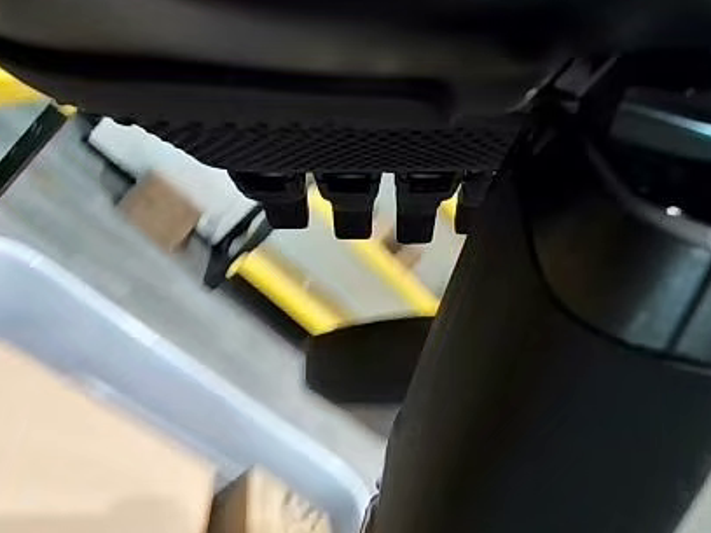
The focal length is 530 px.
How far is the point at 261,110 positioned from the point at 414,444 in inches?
1.86

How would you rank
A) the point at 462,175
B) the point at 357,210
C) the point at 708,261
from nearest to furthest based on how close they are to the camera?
the point at 708,261 < the point at 462,175 < the point at 357,210

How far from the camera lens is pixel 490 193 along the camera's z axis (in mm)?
64

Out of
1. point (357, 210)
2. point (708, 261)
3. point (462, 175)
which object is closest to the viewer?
point (708, 261)

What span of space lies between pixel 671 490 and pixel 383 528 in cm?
4.1

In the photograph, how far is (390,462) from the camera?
81mm

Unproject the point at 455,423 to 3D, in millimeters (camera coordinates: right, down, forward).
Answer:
(12, 20, 64)

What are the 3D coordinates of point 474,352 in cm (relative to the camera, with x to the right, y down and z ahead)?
(1.4, 1.0, 6.1)

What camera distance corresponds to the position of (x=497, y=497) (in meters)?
0.062

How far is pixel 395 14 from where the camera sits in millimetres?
46

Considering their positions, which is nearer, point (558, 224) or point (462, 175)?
point (558, 224)

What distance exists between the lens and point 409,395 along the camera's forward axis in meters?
0.076

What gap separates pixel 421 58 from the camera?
0.049 meters

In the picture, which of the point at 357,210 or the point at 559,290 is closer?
the point at 559,290

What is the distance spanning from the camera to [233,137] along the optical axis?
83mm

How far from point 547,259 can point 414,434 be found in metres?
0.033

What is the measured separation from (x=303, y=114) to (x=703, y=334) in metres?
0.047

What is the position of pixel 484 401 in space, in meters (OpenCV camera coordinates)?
(0.015, 0.016, 0.060)

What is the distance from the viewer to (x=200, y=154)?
0.094 meters

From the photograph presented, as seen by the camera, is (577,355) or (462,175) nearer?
(577,355)

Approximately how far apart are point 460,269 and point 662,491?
3.4cm

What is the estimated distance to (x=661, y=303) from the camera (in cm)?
4.8
